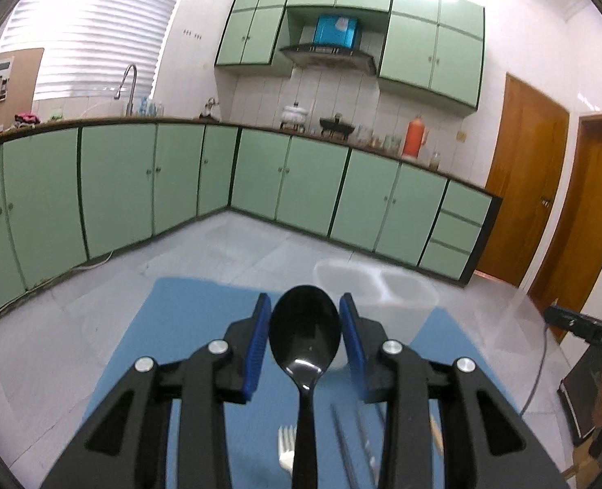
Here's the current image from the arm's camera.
What's the as-the-crow-flies distance from the black plastic spoon located at [305, 335] to the white fork located at [287, 448]? In metres, please. Number only.

0.17

What's the as-the-crow-flies distance from point [362, 221] to the blue mat located at [189, 311]? In metres, please. Number only.

1.61

What's the as-the-crow-flies distance from point [405, 205] to point [279, 110]? In metres, please. Number only.

1.55

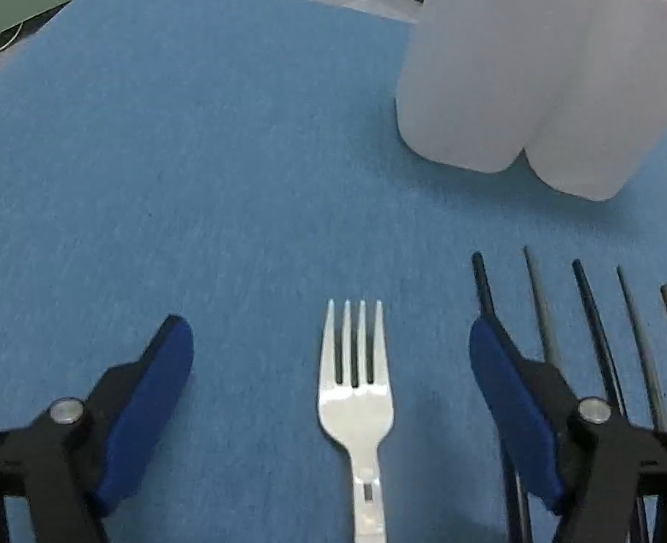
What's the as-the-crow-flies distance from the blue cloth located at [155, 168] to the white divided utensil holder located at [543, 80]? In metres, please. Number only.

0.17

What's the as-the-crow-flies distance from the white plastic fork located at [358, 410] to point [512, 94]? In metres, please. Number only.

0.14

What's the as-the-crow-flies distance from point [411, 15] to point [329, 420]? In metres, please. Number only.

1.67

